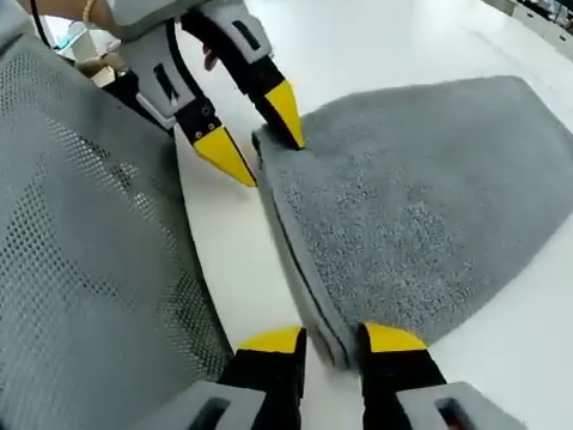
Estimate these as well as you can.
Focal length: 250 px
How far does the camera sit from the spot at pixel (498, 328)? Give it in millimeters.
105
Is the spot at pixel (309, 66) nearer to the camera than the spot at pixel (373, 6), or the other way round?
spot at pixel (309, 66)
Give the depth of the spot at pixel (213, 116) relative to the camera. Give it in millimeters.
141
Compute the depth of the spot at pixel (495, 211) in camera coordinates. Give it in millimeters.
127
